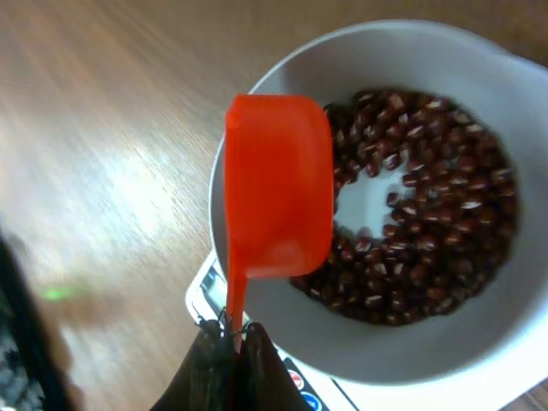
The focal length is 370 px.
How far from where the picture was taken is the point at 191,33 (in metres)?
0.29

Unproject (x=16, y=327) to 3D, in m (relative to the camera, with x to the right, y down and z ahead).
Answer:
(-0.287, 0.136, 0.386)

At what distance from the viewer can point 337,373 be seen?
132 millimetres

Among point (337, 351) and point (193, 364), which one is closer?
point (193, 364)

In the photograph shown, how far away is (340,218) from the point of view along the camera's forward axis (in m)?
0.18

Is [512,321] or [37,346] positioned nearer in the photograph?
[512,321]

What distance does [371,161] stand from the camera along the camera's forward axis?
0.17 meters

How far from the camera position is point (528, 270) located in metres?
0.14

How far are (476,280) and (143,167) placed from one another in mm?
259

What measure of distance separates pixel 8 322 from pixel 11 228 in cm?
12.3

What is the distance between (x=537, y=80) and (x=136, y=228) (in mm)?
284

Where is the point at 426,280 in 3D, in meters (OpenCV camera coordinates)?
(0.059, 0.029, 0.151)

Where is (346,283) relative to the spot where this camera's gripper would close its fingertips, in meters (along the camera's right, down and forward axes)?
(0.040, -0.001, 0.070)

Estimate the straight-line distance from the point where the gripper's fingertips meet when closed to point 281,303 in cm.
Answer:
6.9

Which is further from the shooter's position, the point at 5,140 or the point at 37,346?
the point at 5,140

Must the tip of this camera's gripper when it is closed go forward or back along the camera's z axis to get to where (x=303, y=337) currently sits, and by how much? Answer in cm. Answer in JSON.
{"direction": "forward", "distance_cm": 5.4}

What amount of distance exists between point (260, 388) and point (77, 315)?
368 mm

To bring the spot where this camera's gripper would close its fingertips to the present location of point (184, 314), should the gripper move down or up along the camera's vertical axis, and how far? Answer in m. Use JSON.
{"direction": "down", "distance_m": 0.050}

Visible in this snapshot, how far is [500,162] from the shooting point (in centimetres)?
14.5

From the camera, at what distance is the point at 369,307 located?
161mm

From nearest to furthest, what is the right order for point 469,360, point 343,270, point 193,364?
point 193,364 < point 469,360 < point 343,270

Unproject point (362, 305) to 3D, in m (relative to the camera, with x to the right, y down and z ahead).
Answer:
(0.037, 0.043, 0.163)

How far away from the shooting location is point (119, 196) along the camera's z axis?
1.079 ft

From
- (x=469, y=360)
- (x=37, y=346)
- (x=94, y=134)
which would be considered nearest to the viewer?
(x=469, y=360)

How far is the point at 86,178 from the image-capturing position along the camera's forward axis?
358mm

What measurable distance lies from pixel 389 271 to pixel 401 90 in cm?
7.5

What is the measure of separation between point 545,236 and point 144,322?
0.917 ft
